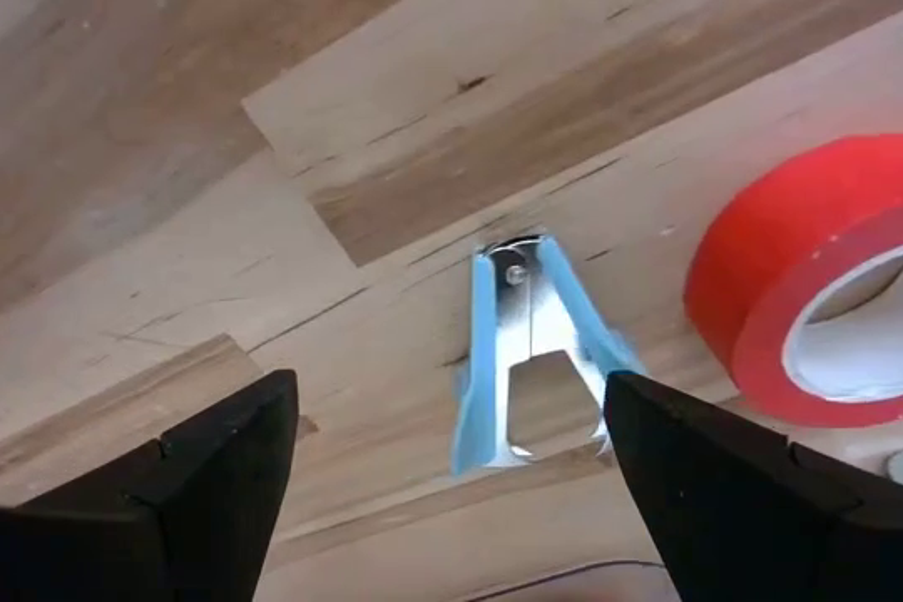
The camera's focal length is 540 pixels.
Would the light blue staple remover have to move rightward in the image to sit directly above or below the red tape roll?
yes

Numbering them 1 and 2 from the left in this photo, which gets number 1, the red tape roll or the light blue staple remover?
the light blue staple remover

